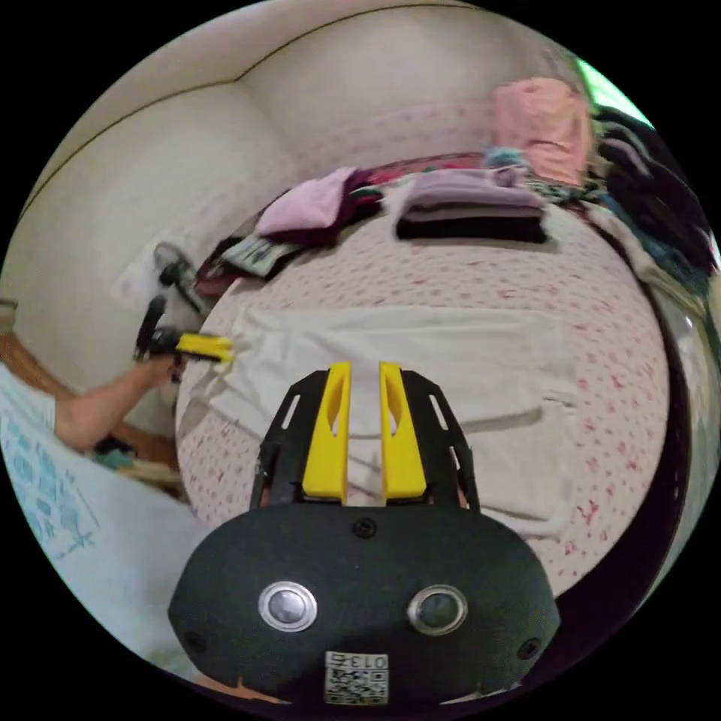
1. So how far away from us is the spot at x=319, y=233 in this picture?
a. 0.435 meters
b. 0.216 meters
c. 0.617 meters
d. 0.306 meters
c
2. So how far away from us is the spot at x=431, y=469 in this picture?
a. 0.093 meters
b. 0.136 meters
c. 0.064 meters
c
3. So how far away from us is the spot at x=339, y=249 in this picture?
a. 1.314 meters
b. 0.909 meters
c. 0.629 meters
c
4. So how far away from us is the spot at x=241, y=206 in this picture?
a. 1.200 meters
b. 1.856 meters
b
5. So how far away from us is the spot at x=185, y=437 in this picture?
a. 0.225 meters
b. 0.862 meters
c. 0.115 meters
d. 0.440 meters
d
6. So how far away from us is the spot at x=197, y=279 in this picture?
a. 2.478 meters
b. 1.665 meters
b
